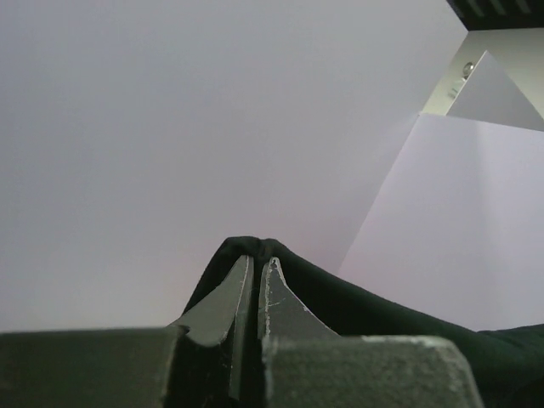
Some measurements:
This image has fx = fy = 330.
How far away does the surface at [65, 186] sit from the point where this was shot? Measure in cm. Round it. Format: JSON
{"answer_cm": 66}

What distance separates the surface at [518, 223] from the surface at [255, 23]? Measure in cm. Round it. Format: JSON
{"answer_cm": 76}

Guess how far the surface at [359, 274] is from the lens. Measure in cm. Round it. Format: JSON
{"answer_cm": 111}

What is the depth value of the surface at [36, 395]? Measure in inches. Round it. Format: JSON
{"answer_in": 1}

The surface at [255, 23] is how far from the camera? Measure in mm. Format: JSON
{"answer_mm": 721}

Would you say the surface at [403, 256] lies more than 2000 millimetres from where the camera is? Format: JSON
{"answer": false}

